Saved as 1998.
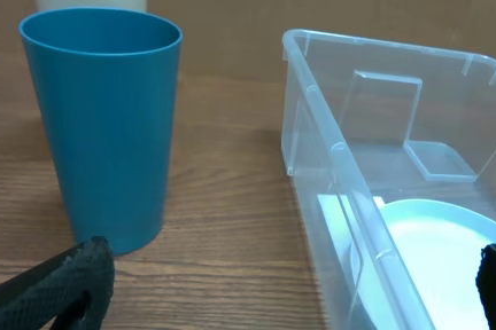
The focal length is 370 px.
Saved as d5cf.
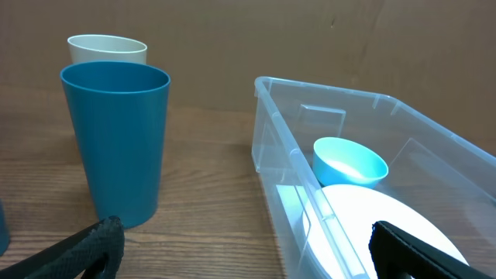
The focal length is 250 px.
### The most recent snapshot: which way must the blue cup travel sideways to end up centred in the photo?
left

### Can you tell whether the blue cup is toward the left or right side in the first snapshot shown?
left

